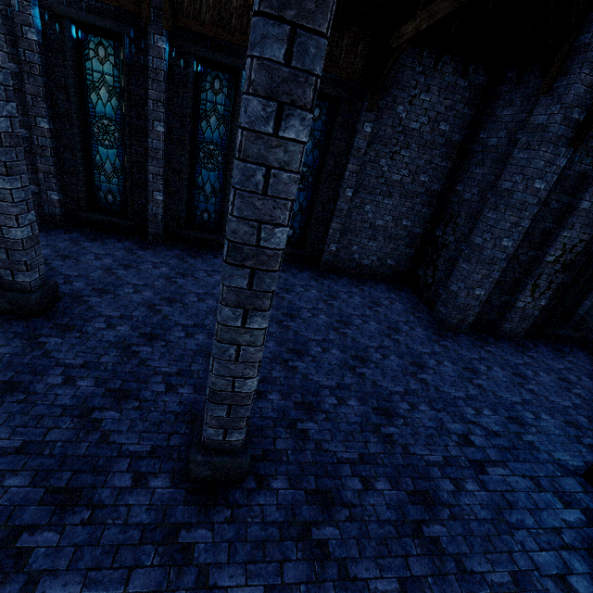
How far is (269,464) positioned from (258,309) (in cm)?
264

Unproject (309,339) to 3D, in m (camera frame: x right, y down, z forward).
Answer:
(0.32, 1.03, 7.05)

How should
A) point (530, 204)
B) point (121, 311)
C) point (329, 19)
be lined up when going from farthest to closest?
point (530, 204) → point (121, 311) → point (329, 19)

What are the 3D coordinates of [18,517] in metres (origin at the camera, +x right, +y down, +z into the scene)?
(-2.87, 2.28, 3.06)

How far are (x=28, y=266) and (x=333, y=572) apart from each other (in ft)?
21.7

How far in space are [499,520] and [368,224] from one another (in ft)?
28.4

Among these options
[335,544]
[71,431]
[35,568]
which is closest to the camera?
[35,568]

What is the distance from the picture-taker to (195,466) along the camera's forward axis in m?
3.54

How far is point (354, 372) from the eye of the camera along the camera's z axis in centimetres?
633

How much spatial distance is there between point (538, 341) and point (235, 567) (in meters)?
11.2

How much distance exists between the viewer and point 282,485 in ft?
12.9

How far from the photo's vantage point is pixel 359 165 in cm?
959

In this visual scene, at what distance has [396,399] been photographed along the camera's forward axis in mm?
5883

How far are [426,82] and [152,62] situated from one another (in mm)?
7688

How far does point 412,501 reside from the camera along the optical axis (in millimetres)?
4133

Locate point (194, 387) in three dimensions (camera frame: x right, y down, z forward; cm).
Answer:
(-174, 155, 503)

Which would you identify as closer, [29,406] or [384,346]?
[29,406]

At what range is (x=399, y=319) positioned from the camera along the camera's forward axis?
358 inches

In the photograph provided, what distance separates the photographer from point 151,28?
24.5 ft

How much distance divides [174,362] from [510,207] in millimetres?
8566

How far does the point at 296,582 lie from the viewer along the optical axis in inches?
122

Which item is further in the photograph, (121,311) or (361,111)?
(361,111)

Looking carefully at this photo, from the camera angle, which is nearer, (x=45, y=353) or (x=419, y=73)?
(x=45, y=353)
